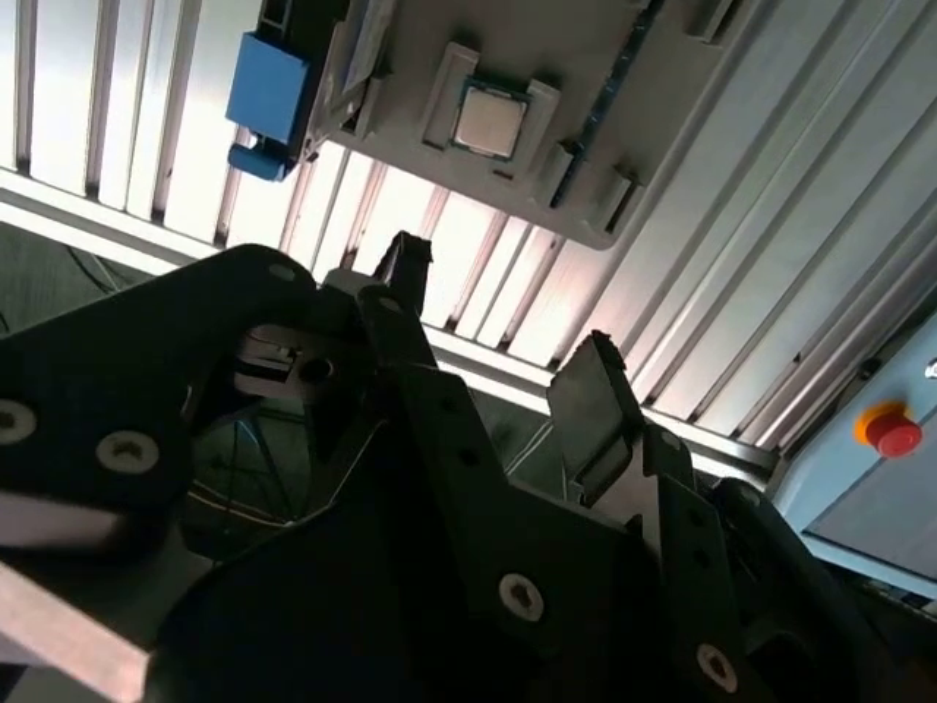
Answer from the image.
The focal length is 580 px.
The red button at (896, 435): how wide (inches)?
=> 1.2 in
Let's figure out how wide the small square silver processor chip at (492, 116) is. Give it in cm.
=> 3.3 cm
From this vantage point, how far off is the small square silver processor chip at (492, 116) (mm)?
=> 313 mm
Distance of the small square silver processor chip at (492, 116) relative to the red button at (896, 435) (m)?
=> 0.329 m
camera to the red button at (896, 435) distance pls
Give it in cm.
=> 37.5 cm
